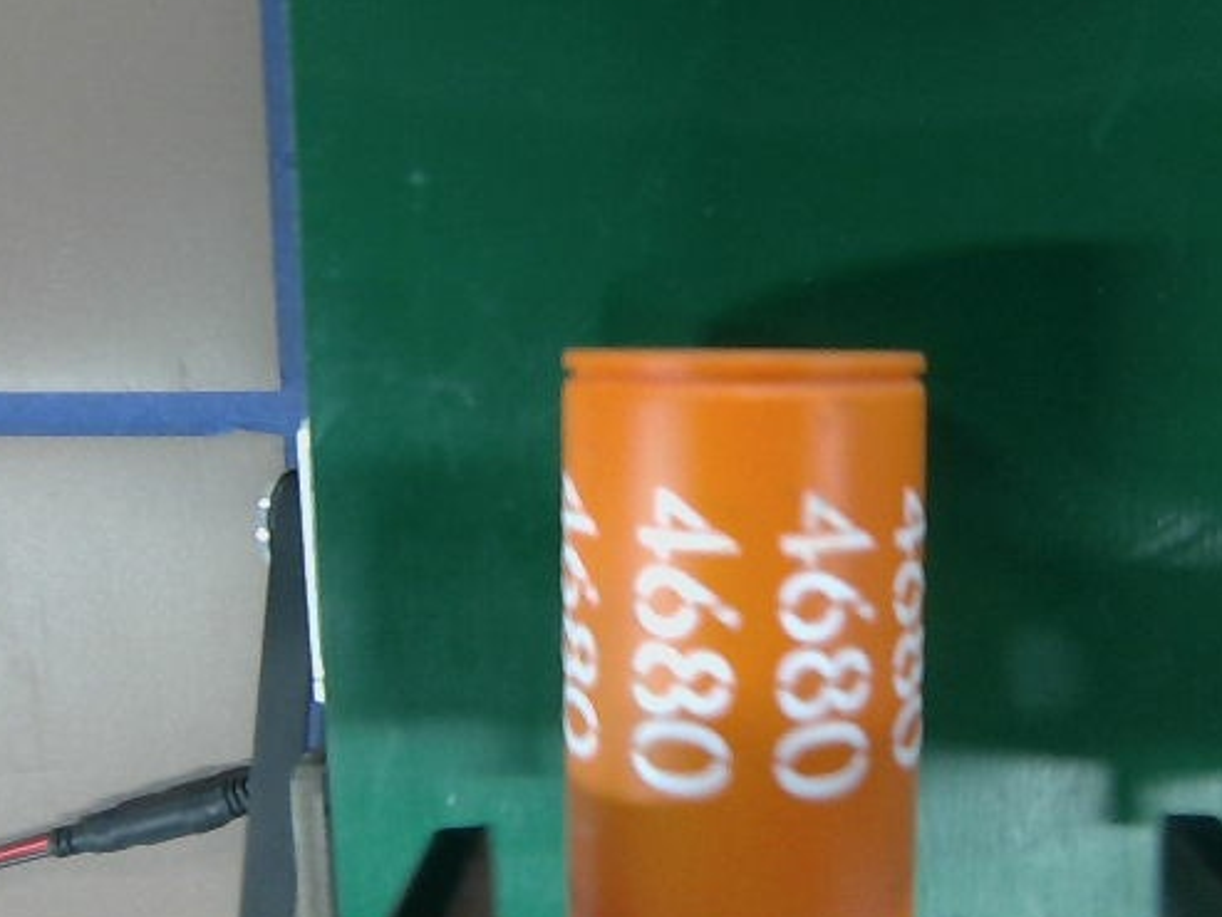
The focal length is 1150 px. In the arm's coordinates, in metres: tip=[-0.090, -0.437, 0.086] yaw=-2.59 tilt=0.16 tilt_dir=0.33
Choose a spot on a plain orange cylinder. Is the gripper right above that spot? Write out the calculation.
Plain orange cylinder: pixel (739, 484)
Going straight down, the gripper lands at: (817, 852)
Offset right in the image ≈ -0.005 m
Offset up in the image ≈ 0.056 m
Image right, in the arm's axes = (cos(yaw), sin(yaw)) = (cos(-2.59), sin(-2.59)) = (-0.852, -0.524)
Image up, in the arm's axes = (-sin(yaw), cos(yaw)) = (0.524, -0.852)
Move = offset right · image right + offset up · image up = -0.005 · (-0.852, -0.524) + 0.056 · (0.524, -0.852) = (0.034, -0.045) m
Target = tip + move = (-0.090, -0.437) + (0.034, -0.045) = (-0.056, -0.482) m
Length of the move = √(0.034² + (-0.045)²) = 0.056 m
Lined up (within 0.02 m)? 0.056 ≥ 0.02, so no
